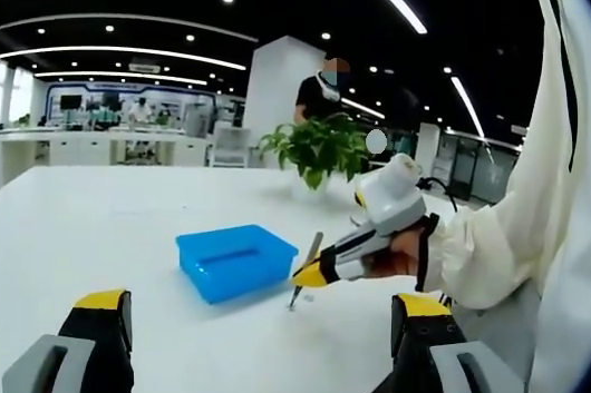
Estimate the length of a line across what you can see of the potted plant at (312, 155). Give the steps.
Physical size ≈ 32.7 cm
Opposite edges: (278, 162), (365, 145)
Size in the image = √((365 − 278)² + (162 − 145)²) = 89 px
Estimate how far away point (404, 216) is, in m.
0.214
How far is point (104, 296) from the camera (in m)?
0.078
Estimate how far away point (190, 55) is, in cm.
426.5
